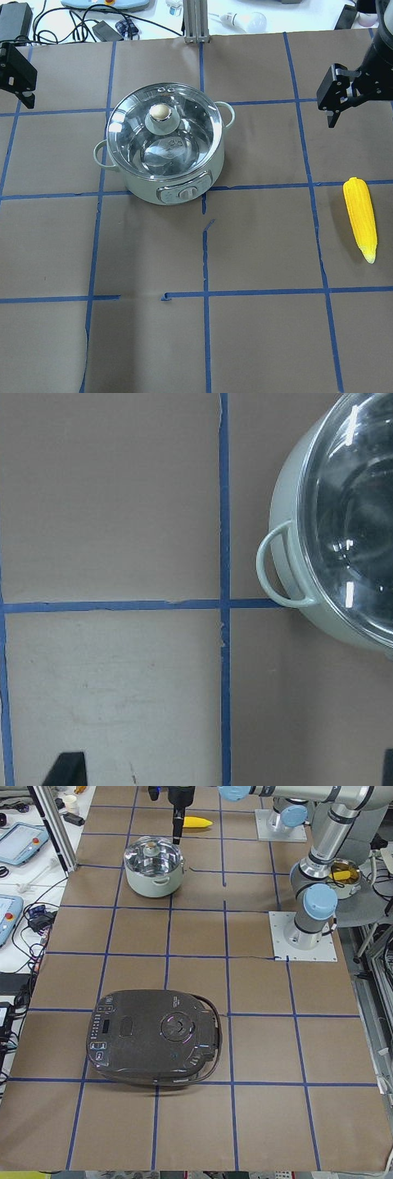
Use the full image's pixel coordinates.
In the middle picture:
Operator: Is the lidded pot at (307, 593) right of the gripper or left of it?
Robot: right
Operator: What depth would a depth sensor at the camera report for the lidded pot at (307, 593)?
Robot: 409 mm
Operator: What vertical jog, in the gripper's own frame, puts the fingertips in line with the lidded pot at (307, 593)?
Robot: up by 28 mm
